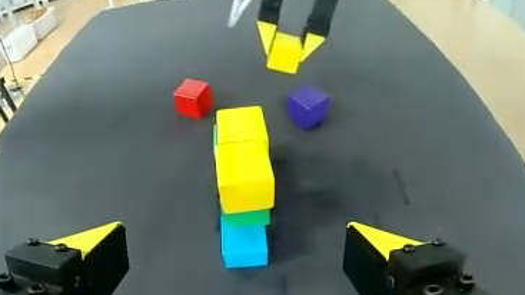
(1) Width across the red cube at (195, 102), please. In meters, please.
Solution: 0.041
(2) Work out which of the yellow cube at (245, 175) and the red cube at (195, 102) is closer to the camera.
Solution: yellow cube
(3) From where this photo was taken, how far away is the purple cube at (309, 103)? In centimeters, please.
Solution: 29.6
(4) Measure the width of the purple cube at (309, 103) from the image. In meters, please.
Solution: 0.044
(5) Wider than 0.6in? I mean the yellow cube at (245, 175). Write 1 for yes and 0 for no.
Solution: 1
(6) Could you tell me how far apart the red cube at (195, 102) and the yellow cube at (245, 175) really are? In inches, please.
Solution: 6.7
